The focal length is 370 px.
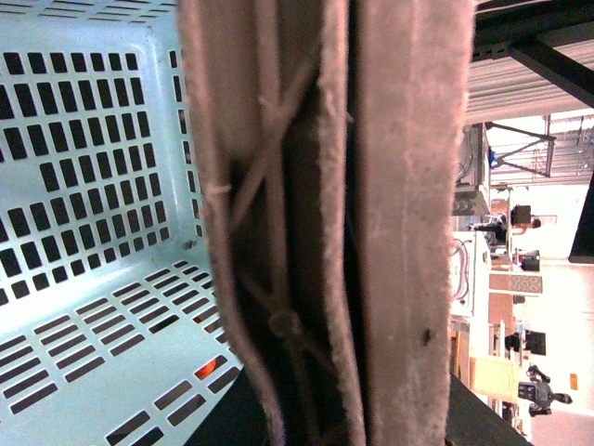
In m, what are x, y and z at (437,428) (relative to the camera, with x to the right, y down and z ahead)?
(0.022, 0.031, 0.057)

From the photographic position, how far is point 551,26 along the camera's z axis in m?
0.576

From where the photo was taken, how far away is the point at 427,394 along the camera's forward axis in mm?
56

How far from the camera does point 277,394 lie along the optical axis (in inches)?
2.26

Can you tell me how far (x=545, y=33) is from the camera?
58.7cm

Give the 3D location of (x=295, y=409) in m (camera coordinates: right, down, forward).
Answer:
(0.000, 0.029, 0.058)

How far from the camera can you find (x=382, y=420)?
0.185ft

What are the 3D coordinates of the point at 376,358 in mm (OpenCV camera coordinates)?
(12, 19, 54)

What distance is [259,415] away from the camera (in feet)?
0.194

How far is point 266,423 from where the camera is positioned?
0.058 m

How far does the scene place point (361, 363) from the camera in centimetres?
5.6

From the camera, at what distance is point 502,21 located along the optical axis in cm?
61.8
